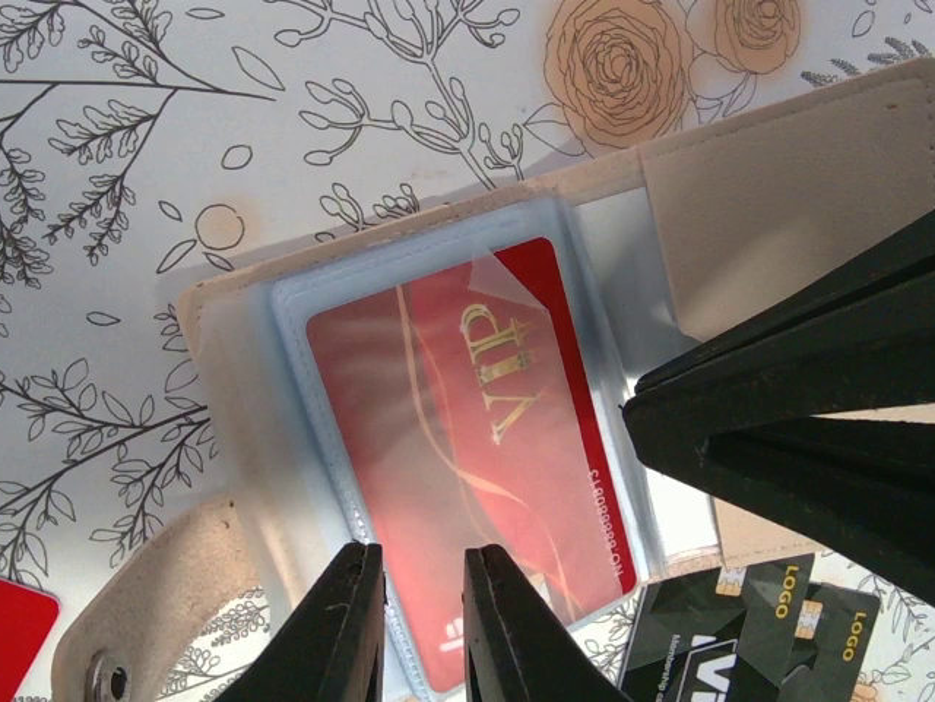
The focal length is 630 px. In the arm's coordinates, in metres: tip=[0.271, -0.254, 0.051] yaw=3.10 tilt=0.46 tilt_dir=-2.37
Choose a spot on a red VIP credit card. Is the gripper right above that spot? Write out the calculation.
Red VIP credit card: pixel (472, 424)
Where the gripper would land: (375, 508)
Gap right in the image ≈ 0.020 m
Gap up in the image ≈ 0.015 m
Image right, in the arm's axes = (cos(yaw), sin(yaw)) = (cos(3.10), sin(3.10)) = (-0.999, 0.042)
Image up, in the arm's axes = (-sin(yaw), cos(yaw)) = (-0.042, -0.999)
Move = gap right · image right + gap up · image up = 0.020 · (-0.999, 0.042) + 0.015 · (-0.042, -0.999) = (-0.021, -0.014) m
Goal = tip + move = (0.271, -0.254) + (-0.021, -0.014) = (0.250, -0.268) m
Distance to move = √((-0.021)² + (-0.014)²) = 0.025 m
Lined up (within 0.02 m)? 0.025 ≥ 0.02, so no
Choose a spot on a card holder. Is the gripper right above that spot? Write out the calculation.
Card holder: pixel (788, 192)
Where the gripper would land: (375, 508)
Gap right in the image ≈ 0.081 m
Gap up in the image ≈ 0.060 m
Image right, in the arm's axes = (cos(yaw), sin(yaw)) = (cos(3.10), sin(3.10)) = (-0.999, 0.042)
Image up, in the arm's axes = (-sin(yaw), cos(yaw)) = (-0.042, -0.999)
Move = gap right · image right + gap up · image up = 0.081 · (-0.999, 0.042) + 0.060 · (-0.042, -0.999) = (-0.083, -0.057) m
Goal = tip + move = (0.271, -0.254) + (-0.083, -0.057) = (0.188, -0.311) m
Distance to move = √((-0.083)² + (-0.057)²) = 0.101 m
Lined up (within 0.02 m)? 0.101 ≥ 0.02, so no
